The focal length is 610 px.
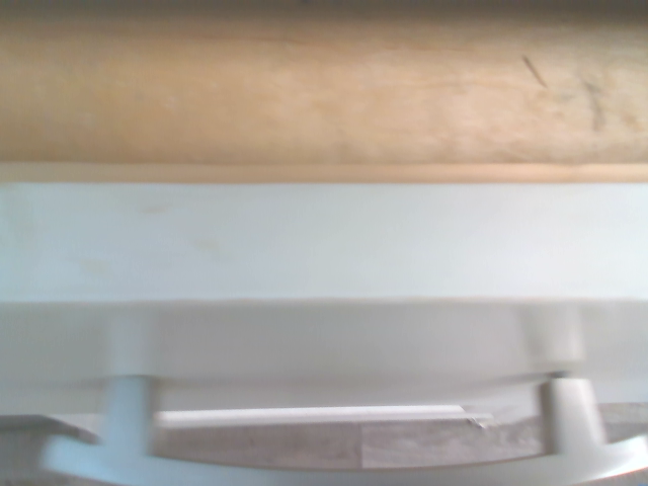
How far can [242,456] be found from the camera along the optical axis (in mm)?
871

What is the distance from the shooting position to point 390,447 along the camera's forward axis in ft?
2.898

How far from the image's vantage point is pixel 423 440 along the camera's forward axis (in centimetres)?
88.8

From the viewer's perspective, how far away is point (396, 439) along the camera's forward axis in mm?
887

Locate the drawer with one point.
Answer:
[324,244]

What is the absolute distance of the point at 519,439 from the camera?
898mm

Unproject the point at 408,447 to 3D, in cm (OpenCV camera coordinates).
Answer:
(11.9, 30.0, 88.5)

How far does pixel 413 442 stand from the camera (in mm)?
887

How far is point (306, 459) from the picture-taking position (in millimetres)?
872

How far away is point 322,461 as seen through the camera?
872 mm
